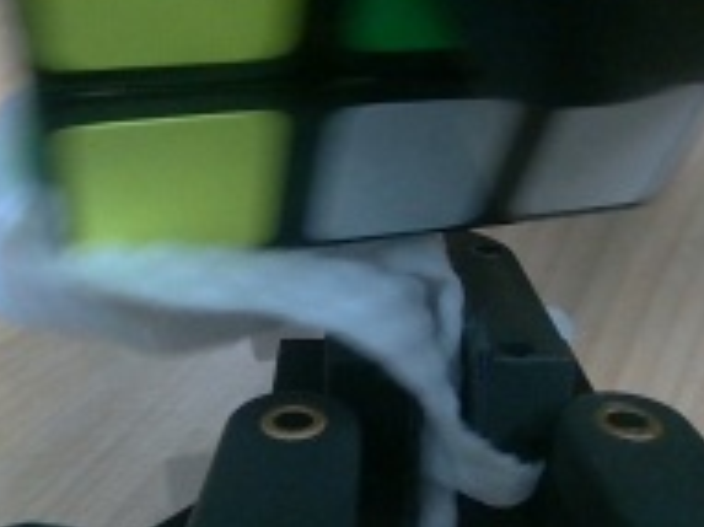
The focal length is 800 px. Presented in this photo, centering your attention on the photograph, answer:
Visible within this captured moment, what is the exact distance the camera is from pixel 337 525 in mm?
69

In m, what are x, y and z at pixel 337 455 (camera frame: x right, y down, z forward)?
(-0.001, 0.019, 0.079)

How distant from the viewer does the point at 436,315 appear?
0.320ft

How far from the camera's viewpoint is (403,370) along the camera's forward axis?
92 mm

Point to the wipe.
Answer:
[296,292]

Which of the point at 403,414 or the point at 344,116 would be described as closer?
the point at 344,116

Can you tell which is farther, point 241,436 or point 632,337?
point 632,337

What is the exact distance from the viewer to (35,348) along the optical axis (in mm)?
156

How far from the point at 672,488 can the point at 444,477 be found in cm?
2.8

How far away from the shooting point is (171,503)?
13.9 cm

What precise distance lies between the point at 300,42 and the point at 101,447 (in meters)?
0.12

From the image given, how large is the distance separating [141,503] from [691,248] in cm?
12.6

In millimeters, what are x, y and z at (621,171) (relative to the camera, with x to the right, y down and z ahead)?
(20, -7, 61)

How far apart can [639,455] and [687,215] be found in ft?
0.39

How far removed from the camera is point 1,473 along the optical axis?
0.14 meters

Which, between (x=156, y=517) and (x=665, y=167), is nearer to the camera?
(x=665, y=167)

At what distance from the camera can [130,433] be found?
146mm

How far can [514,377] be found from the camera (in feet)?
0.29
